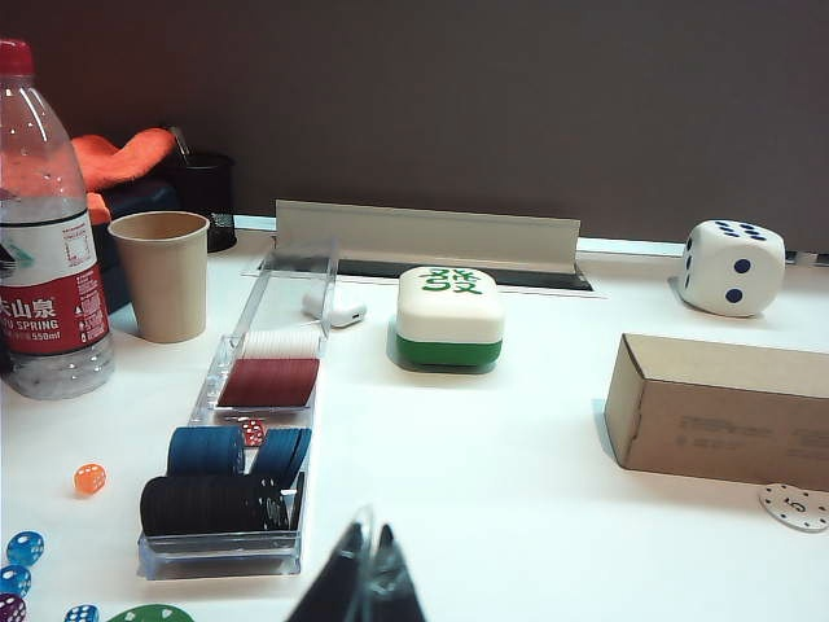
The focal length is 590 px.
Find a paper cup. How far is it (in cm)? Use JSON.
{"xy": [162, 245], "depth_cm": 44.4}
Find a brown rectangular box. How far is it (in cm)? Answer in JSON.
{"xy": [701, 408], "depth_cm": 35.8}
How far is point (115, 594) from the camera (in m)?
0.28
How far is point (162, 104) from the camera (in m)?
0.69
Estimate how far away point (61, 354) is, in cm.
39.3
